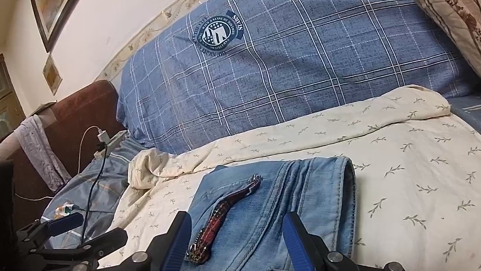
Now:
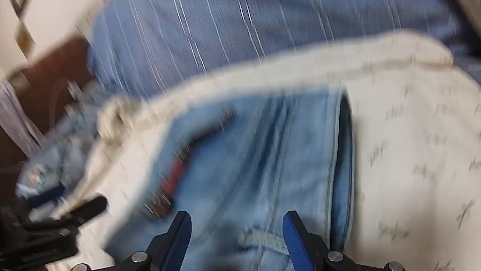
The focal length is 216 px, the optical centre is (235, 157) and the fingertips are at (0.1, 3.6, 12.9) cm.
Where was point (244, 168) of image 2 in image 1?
[266, 222]
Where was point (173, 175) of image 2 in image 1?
[211, 229]
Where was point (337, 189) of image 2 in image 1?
[341, 239]
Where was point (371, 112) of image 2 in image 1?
[372, 171]
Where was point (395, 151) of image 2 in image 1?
[392, 203]
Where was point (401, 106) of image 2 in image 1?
[399, 164]
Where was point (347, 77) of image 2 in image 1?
[354, 139]
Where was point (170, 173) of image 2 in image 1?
[208, 227]
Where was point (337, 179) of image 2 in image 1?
[341, 231]
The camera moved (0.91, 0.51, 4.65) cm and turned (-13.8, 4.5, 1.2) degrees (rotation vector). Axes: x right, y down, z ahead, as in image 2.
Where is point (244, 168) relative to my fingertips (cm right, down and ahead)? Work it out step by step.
Same point in image 1: (266, 222)
Lens distortion: small
Corrected for the turn = (266, 222) rotated by (13.8, -4.5, -1.2) degrees = (249, 167)
Shift in x = 249 − 244 = 5 px, too small to triangulate
Depth ≈ 16.4 cm
Right of the camera = (x − centre x) × depth / focal length = (244 − 235) × 16.4 / 216 = 0.7 cm
Down from the camera = (y − centre y) × depth / focal length = (168 − 157) × 16.4 / 216 = 0.8 cm
Offset = (right, down, depth) − fingertips = (0.7, 0.8, 16.4) − (0.1, 3.6, 12.9) = (0.6, -2.8, 3.5) cm
Would closing now pinch that exact spot? no
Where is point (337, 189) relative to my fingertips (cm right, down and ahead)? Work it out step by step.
Same point in image 1: (341, 239)
Lens distortion: too large to triangulate
Depth ≈ 14.4 cm
Right of the camera ≈ 7.5 cm
Down from the camera ≈ 2.3 cm
Offset = (right, down, depth) − fingertips = (7.5, 2.3, 14.4) − (0.1, 3.6, 12.9) = (7.4, -1.3, 1.5) cm
Would closing now pinch that exact spot? no
